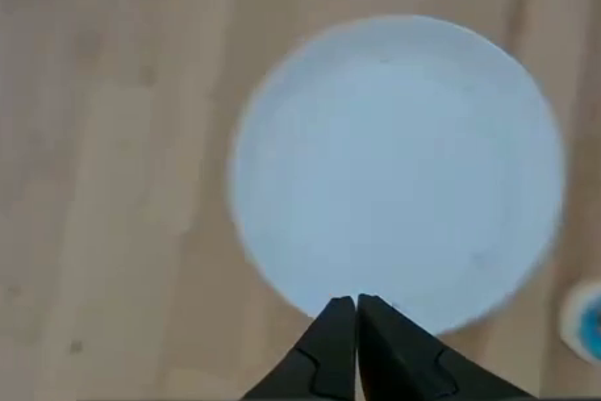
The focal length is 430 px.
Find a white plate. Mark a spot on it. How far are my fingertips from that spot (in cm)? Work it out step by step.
Where the fingertips would meet: pixel (350, 306), depth ≈ 11.0 cm
White plate: pixel (396, 179), depth ≈ 26.7 cm
Forward = object depth - fingertip depth = 26.7 - 11.0 = 15.7 cm
Right of the fingertips ≈ 4.3 cm
Down from the fingertips ≈ -5.2 cm
Total distance = √(forward² + right² + down²) = √(15.7² + 4.3² + (-5.2)²) = 17.1 cm
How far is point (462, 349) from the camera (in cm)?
25.9
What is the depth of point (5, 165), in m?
0.312
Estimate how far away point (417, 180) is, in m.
0.265
